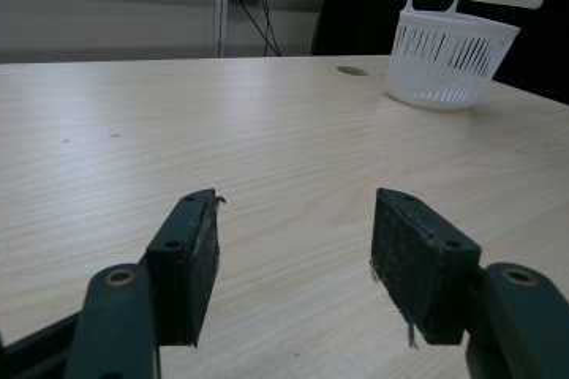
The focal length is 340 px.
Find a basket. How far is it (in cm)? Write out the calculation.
Pixel: (451, 48)
Opposite edges: (395, 36), (491, 78)
Apparent size = sqrt((491 - 395)^2 + (78 - 36)^2) = 105 px
Physical size: about 12.1 cm
Distance from the camera = focal length * physical size / apparent size = 340 * 12.1 / 105 = 39.2 cm
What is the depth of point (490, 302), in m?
0.061
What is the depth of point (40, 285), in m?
0.147
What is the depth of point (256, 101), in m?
0.362
